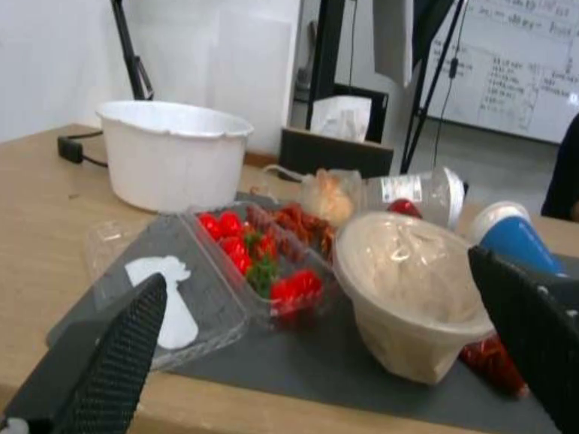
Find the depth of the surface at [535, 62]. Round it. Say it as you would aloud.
Two hundred forty-nine centimetres.
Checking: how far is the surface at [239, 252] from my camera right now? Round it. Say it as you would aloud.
Thirty-seven centimetres.
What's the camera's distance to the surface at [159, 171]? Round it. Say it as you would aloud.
Forty-six centimetres.
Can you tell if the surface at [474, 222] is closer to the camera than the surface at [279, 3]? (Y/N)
Y.
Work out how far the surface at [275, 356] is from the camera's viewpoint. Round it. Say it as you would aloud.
Twenty-nine centimetres.
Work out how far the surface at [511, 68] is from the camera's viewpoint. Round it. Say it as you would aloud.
Two hundred fifty centimetres.
